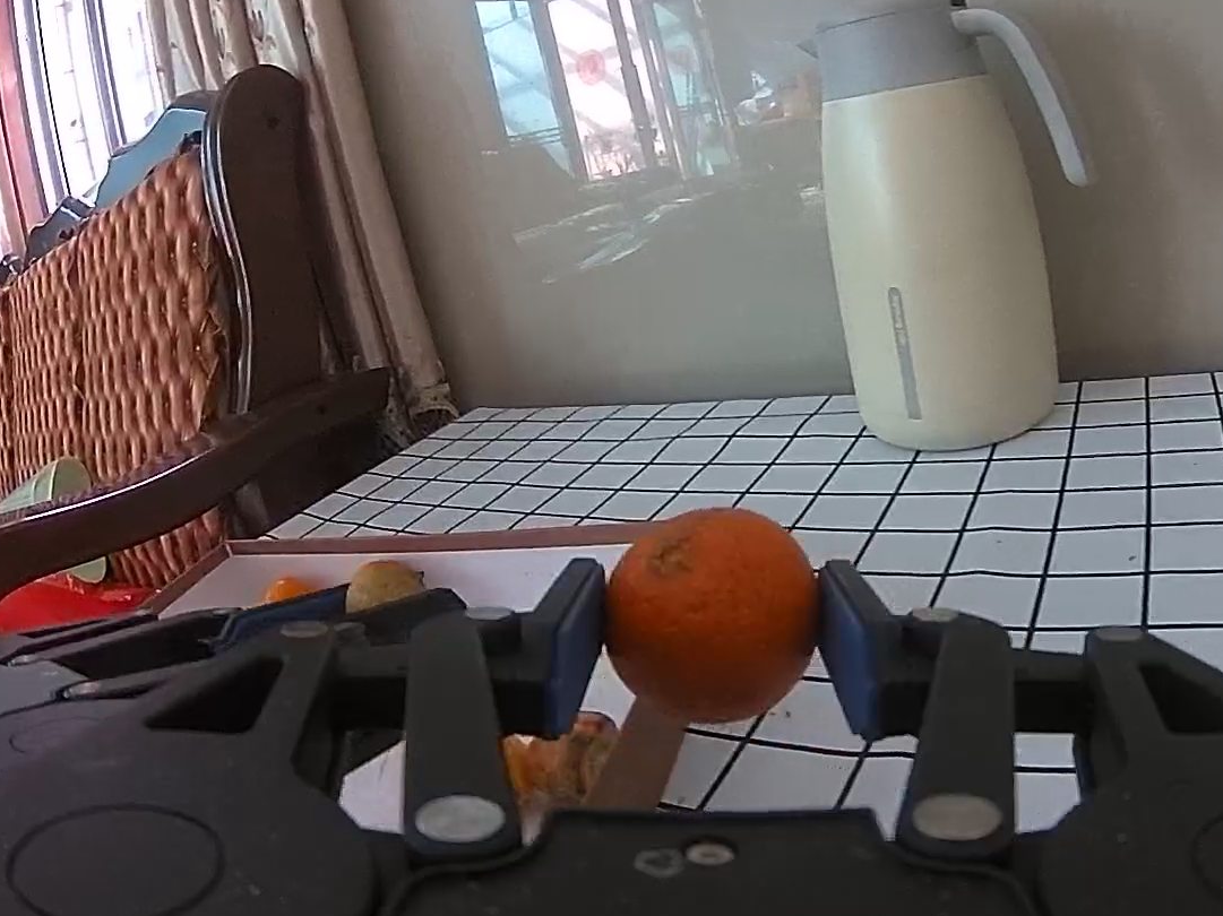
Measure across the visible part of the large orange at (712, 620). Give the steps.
Physical size ≈ 3.2 cm
Endpoints: (712, 509), (712, 722)
Size in the image = 722 - 509 = 213 px
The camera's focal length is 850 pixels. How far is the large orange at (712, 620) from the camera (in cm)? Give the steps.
Depth = focal length × physical size / size in the image = 850 × 3.2 / 213 = 12.8 cm
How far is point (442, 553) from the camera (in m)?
0.419
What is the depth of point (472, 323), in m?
0.841
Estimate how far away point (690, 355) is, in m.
0.725
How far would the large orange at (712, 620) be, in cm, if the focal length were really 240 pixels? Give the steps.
Depth = focal length × physical size / size in the image = 240 × 3.2 / 213 = 3.6 cm
